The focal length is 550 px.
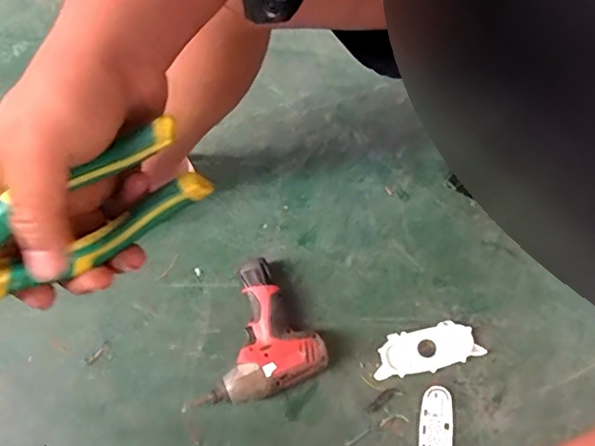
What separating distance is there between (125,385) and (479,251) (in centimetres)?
53.9

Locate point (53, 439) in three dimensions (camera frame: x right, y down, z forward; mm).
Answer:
(-323, 288, 714)

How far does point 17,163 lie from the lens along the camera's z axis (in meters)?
0.237

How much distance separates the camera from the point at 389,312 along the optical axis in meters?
0.793

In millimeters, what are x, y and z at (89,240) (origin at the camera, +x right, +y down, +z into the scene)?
(-110, 9, 287)

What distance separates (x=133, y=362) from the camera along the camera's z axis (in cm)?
75.2

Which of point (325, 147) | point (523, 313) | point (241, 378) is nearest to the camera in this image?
point (241, 378)

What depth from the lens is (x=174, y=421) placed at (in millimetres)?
721

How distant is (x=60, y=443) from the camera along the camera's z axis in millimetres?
711

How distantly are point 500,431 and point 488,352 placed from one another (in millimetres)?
102

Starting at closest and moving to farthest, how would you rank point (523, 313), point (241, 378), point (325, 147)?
1. point (241, 378)
2. point (523, 313)
3. point (325, 147)

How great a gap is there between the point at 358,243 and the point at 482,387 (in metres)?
0.259

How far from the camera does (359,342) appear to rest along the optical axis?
777mm

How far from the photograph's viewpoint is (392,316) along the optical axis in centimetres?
79.0

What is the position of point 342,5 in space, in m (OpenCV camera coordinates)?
(0.036, -0.174, 0.443)

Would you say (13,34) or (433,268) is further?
(13,34)

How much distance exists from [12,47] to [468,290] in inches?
33.98

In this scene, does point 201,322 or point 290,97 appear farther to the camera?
point 290,97

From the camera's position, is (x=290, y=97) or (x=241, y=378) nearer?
(x=241, y=378)

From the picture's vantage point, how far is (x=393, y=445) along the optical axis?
73.1 centimetres

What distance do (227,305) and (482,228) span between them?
395 millimetres

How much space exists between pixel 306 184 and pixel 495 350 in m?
0.358

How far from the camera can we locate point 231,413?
72.9cm
